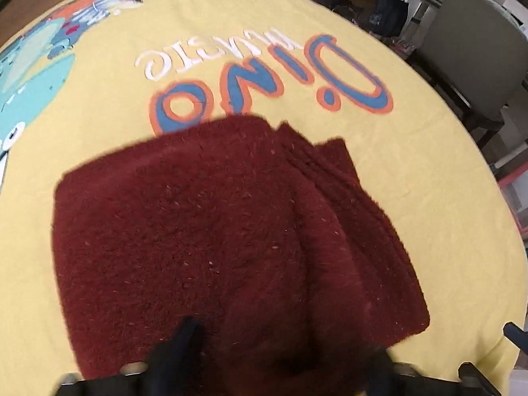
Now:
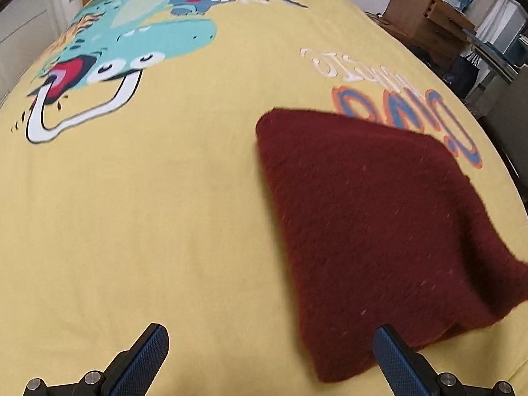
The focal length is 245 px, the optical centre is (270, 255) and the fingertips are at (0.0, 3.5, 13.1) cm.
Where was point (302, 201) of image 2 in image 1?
[65, 281]
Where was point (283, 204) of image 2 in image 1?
[60, 284]
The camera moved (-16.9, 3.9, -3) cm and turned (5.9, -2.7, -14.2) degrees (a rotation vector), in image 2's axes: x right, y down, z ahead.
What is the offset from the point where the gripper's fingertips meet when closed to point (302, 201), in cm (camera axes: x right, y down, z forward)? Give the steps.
In image 1: (65, 281)
Lens distortion: too large to triangulate
Depth ≈ 17.4 cm
Right of the camera = (x - centre x) * depth / focal length = (302 - 270) * 17.4 / 245 = 2.3 cm
Down from the camera = (y - centre y) * depth / focal length = (201 - 255) * 17.4 / 245 = -3.8 cm
From the fingertips = (right, down, depth) - fingertips = (2.3, -3.8, 17.4) - (0.0, 3.5, 13.1) = (2.3, -7.3, 4.3) cm
Between the fingers? no
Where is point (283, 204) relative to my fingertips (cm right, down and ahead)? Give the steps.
In image 1: (60, 284)
Lens distortion: too large to triangulate
Depth ≈ 18.1 cm
Right of the camera = (x - centre x) * depth / focal length = (283 - 270) * 18.1 / 245 = 1.0 cm
Down from the camera = (y - centre y) * depth / focal length = (204 - 255) * 18.1 / 245 = -3.8 cm
From the fingertips = (right, down, depth) - fingertips = (1.0, -3.8, 18.1) - (0.0, 3.5, 13.1) = (1.0, -7.3, 5.0) cm
Between the fingers? no
